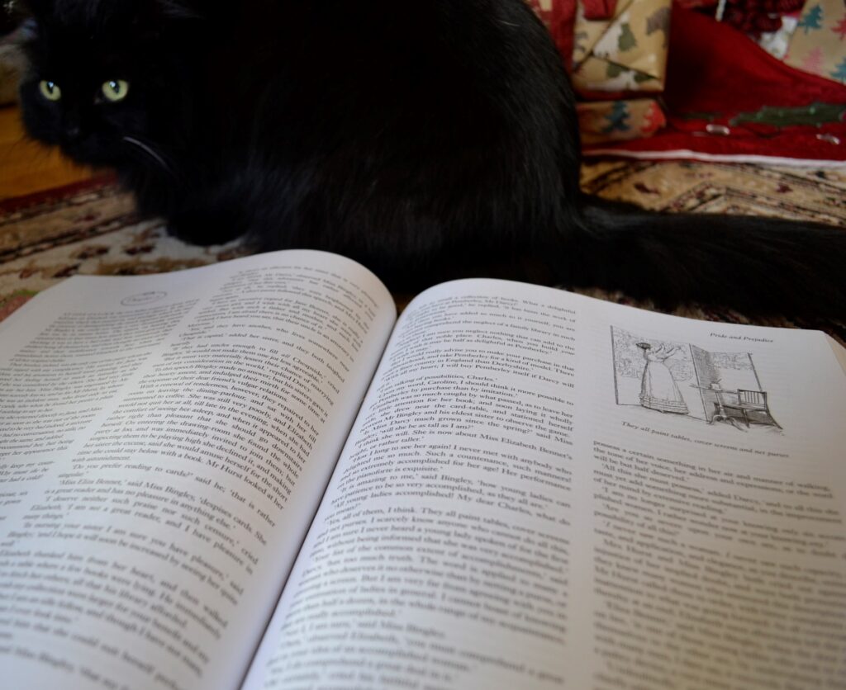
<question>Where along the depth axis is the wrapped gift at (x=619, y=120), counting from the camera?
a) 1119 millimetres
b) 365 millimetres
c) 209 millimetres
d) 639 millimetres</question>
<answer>d</answer>
